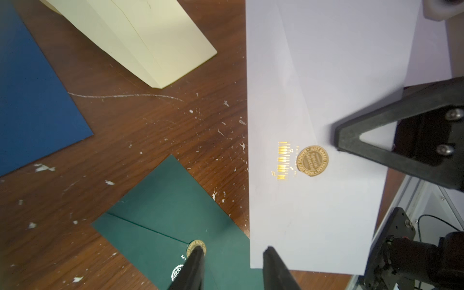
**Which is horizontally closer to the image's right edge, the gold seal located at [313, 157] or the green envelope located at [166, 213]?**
the gold seal

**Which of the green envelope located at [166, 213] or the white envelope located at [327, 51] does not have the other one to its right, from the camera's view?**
the white envelope

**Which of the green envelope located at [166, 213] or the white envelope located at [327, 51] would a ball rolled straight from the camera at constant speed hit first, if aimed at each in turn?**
the white envelope

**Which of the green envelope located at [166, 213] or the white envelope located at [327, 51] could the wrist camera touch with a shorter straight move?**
the white envelope

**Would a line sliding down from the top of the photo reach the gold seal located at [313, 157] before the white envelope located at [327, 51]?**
no

